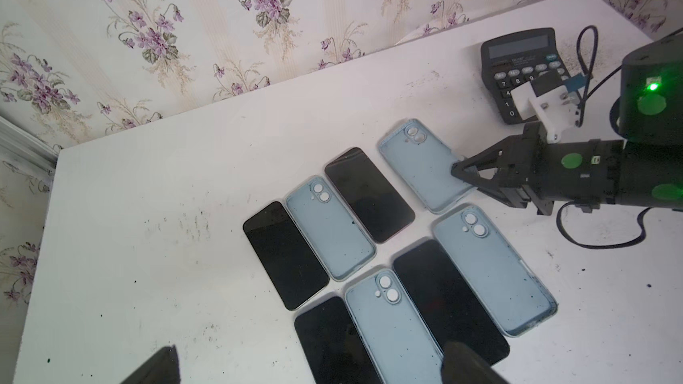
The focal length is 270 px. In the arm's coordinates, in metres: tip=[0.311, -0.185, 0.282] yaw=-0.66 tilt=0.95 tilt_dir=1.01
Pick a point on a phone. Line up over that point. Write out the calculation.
Phone: at (344, 373)
Going straight down, the gripper lands at: (340, 358)
Error right in the picture: about 0.004 m
Error up in the picture: about -0.016 m
Picture right, in the arm's axes = (cos(yaw), sin(yaw)) = (cos(-0.66), sin(-0.66)) = (0.790, -0.613)
Picture up, in the arm's axes = (-sin(yaw), cos(yaw)) = (0.613, 0.790)
Move = error right * picture right + error up * picture up = 0.004 * (0.790, -0.613) + (-0.016) * (0.613, 0.790) = (-0.007, -0.015) m
New position = tip + move = (0.311, -0.185) + (-0.007, -0.015) = (0.304, -0.200) m
Distance to move = sqrt((-0.007)^2 + (-0.015)^2) = 0.017 m
Lined up already (within 0.02 m)? 0.017 < 0.02, so yes
